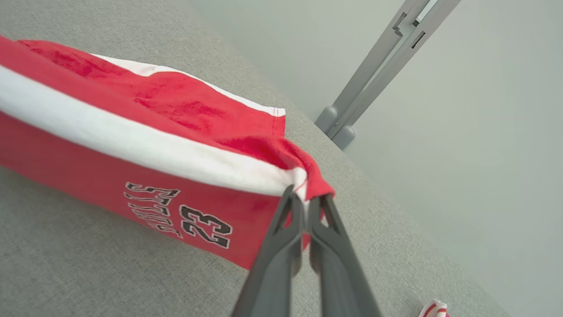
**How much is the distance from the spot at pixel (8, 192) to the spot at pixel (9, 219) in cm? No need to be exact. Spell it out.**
two centimetres

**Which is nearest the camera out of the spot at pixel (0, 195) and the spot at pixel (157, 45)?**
the spot at pixel (0, 195)

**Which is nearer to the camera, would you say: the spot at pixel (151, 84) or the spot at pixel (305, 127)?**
the spot at pixel (151, 84)

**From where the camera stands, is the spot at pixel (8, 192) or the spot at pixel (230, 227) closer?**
the spot at pixel (230, 227)

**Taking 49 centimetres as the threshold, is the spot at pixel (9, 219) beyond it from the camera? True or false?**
false

